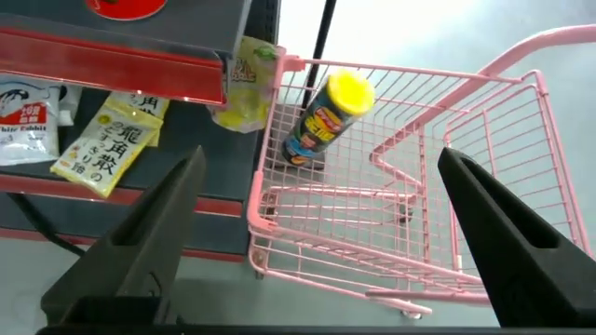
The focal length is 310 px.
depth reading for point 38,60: 24.3 centimetres
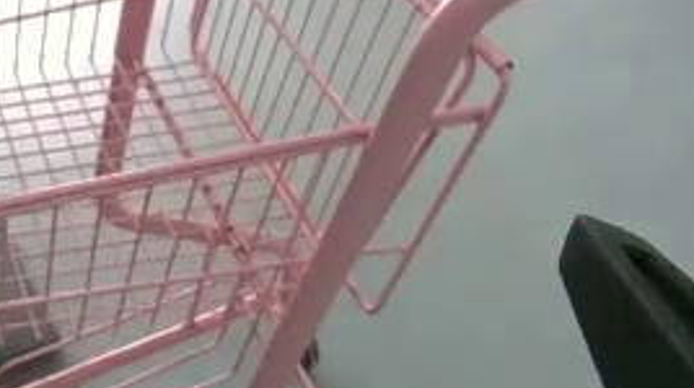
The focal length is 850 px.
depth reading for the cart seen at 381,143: 48.2 centimetres
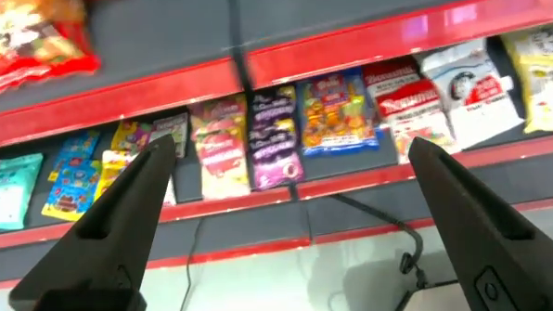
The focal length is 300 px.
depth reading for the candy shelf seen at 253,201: 69.7 centimetres
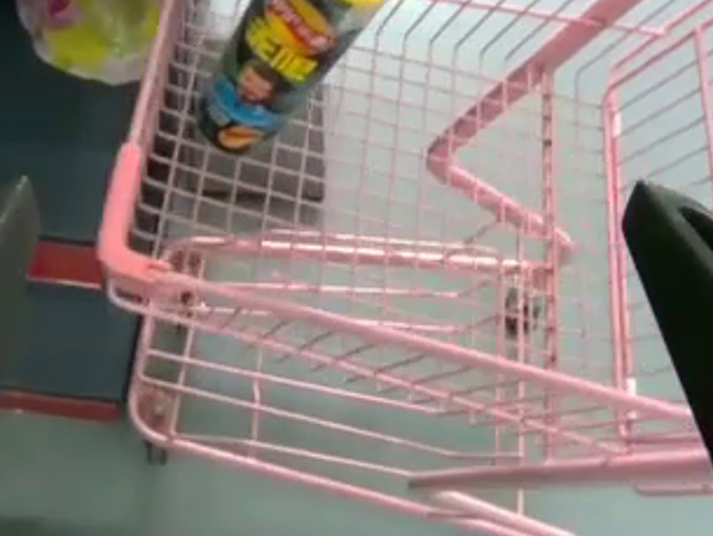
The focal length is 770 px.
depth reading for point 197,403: 105.7 centimetres
